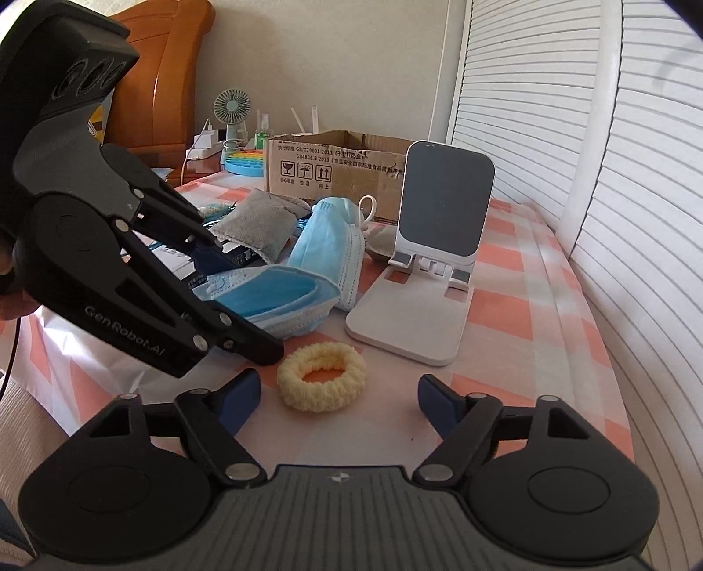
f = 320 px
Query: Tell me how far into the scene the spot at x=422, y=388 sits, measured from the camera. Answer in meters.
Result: Close to 0.136 meters.
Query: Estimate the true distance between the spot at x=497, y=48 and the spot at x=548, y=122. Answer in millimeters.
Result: It's about 356 millimeters.
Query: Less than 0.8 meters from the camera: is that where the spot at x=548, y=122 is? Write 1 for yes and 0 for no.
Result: 1
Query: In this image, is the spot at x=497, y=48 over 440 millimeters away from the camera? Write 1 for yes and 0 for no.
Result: 1
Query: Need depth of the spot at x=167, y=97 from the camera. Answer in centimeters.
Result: Somewhere near 74.9 centimeters.
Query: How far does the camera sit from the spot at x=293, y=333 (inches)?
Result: It's roughly 7.3 inches from the lens.
